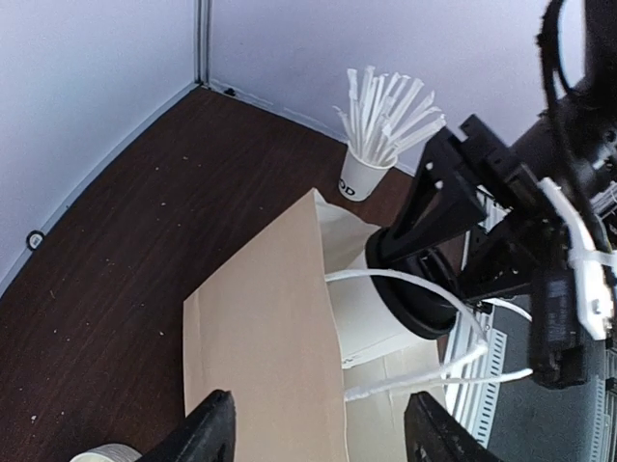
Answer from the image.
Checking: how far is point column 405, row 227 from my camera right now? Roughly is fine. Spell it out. Twenty centimetres
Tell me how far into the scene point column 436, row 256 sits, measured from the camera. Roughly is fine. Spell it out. Twenty-two centimetres
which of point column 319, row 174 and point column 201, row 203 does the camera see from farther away Point column 319, row 174
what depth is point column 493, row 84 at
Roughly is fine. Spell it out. Fifty-one centimetres
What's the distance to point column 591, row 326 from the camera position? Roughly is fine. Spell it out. Nine centimetres
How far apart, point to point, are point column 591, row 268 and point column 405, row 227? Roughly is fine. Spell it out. Eleven centimetres
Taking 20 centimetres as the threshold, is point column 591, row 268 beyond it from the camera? No
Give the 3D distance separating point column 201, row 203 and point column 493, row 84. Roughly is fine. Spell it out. Fifty-nine centimetres
